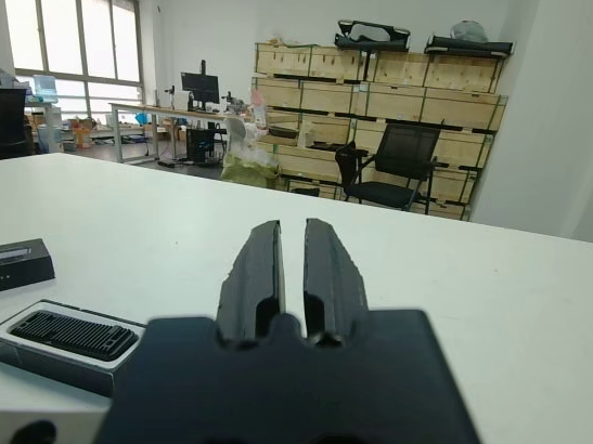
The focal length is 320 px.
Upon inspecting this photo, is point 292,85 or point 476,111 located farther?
point 292,85

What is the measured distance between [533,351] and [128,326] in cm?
34.7

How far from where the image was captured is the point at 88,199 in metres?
0.56

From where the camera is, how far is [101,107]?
4.86 meters

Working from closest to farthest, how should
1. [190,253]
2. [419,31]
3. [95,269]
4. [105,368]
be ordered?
1. [105,368]
2. [95,269]
3. [190,253]
4. [419,31]

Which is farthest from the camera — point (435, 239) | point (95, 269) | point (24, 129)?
point (24, 129)

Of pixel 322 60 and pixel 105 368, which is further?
pixel 322 60

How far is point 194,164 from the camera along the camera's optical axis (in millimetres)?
4438

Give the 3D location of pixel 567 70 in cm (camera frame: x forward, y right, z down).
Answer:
(207.4, 172.2, -96.1)

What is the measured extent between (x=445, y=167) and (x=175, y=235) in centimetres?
256.5

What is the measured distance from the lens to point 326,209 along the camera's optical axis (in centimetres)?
64.8

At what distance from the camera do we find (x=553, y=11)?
6.810 feet

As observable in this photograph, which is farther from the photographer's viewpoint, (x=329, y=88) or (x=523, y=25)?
(x=329, y=88)

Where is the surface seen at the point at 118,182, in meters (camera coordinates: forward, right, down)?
(0.693, -0.381, -0.084)

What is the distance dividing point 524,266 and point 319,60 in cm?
302.0

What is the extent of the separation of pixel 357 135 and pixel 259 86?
119.5 cm

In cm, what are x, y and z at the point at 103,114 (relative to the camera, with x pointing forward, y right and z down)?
(486.7, -287.3, -160.2)

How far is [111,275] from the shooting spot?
0.34 metres

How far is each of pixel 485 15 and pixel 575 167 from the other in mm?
1617

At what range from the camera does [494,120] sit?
244.6 centimetres

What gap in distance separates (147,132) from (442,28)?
13.256ft

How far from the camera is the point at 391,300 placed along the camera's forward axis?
0.35 meters

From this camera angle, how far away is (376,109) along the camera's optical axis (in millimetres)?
2731
